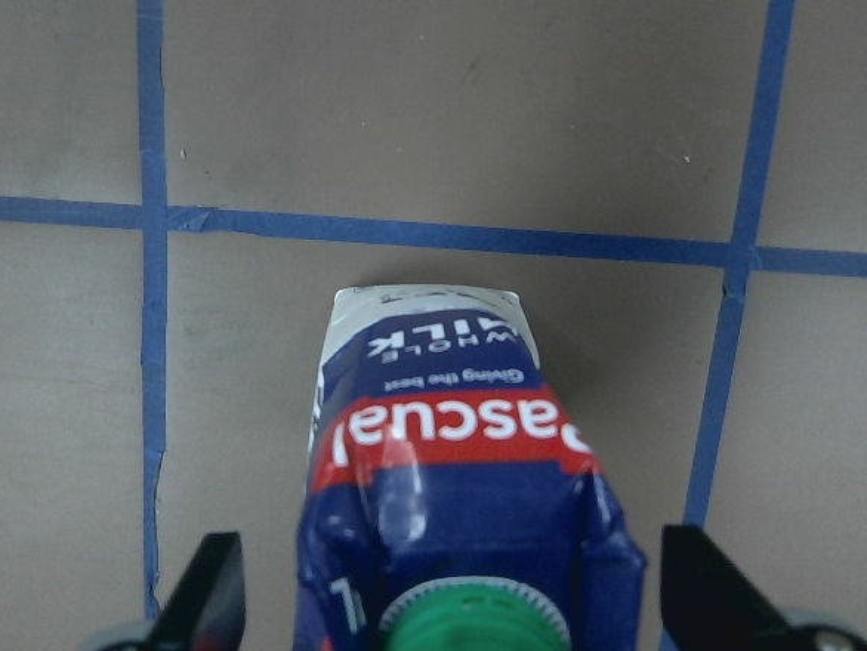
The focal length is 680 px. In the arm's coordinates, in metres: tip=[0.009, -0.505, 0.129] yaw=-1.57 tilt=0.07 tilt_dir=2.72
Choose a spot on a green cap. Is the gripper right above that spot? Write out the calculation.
Green cap: pixel (490, 613)
Where the gripper would land: (434, 385)
Error right in the image ≈ 0.004 m
Error up in the image ≈ 0.019 m, after correcting for the viewing angle (in raw pixels, the point is below the landing spot)
Image right, in the arm's axes = (cos(yaw), sin(yaw)) = (cos(-1.57), sin(-1.57)) = (0.001, -1.000)
Image up, in the arm's axes = (-sin(yaw), cos(yaw)) = (1.000, 0.001)
Move = error right × image right + error up × image up = 0.004 × (0.001, -1.000) + 0.019 × (1.000, 0.001) = (0.019, -0.004) m
Goal = tip + move = (0.009, -0.505) + (0.019, -0.004) = (0.028, -0.509) m
Distance to move = √(0.019² + (-0.004)²) = 0.019 m
Lined up (within 0.02 m)? 0.019 < 0.02, so yes
